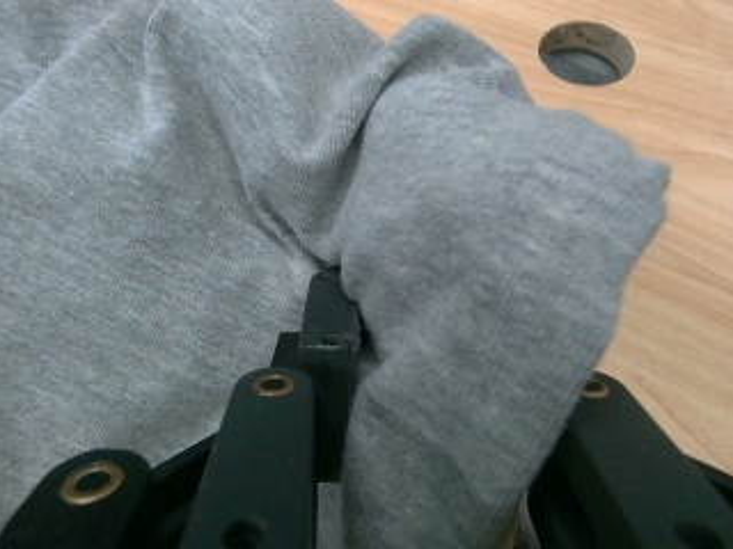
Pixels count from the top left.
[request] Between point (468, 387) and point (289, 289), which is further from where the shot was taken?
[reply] Point (289, 289)
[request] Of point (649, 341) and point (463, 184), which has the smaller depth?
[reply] Point (463, 184)
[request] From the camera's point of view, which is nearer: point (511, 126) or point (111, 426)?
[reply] Point (511, 126)
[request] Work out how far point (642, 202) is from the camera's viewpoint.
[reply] ~6.8cm
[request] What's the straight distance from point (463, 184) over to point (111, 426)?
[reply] ~8.8cm
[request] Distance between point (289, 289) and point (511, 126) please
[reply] ~6.8cm
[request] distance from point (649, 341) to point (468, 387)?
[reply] ~16.6cm
